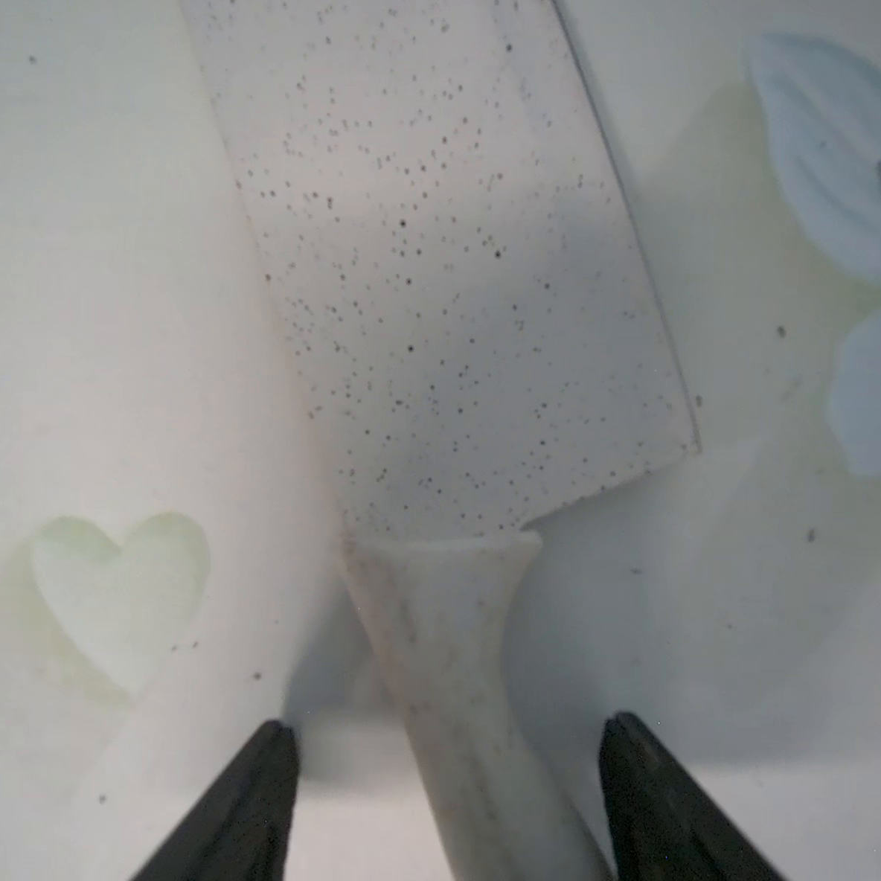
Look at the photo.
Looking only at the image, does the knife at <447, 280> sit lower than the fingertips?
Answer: no
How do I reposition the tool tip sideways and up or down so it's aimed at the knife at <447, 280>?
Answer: 0.3cm to the right / 7.0cm up
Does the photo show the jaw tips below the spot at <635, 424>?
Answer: yes
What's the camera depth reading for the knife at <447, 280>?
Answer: 10.0cm
